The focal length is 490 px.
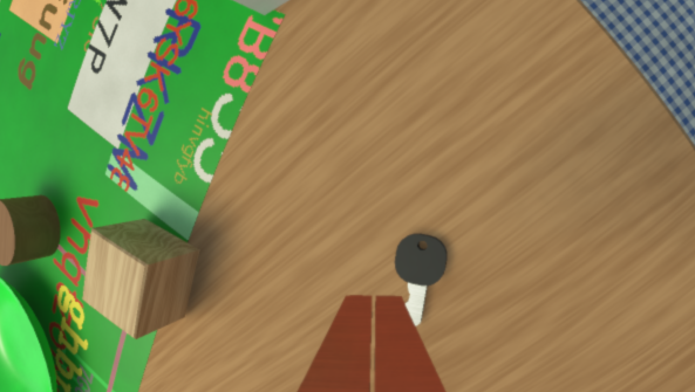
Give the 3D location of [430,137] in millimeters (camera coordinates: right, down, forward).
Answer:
(33, -23, 192)

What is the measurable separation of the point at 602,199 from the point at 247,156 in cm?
15.5

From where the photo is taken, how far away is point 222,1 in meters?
0.22

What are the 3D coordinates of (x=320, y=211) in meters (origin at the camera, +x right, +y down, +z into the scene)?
(-0.012, 0.007, 0.212)

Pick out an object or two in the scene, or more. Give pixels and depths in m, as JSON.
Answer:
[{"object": "bowl", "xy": [11, 351], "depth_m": 0.316}, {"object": "cylinder", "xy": [21, 228], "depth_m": 0.250}, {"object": "key", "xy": [420, 268], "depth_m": 0.195}, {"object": "cube", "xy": [138, 275], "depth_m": 0.202}]

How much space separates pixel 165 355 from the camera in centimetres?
25.4

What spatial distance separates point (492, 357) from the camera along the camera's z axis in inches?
7.51

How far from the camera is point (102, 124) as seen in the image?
25.6 cm

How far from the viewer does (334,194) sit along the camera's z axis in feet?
0.69

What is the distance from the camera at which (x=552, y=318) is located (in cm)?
18.1

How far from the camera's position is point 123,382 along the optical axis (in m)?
0.27

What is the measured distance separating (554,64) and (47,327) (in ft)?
1.15

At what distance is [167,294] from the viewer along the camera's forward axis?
0.22 m
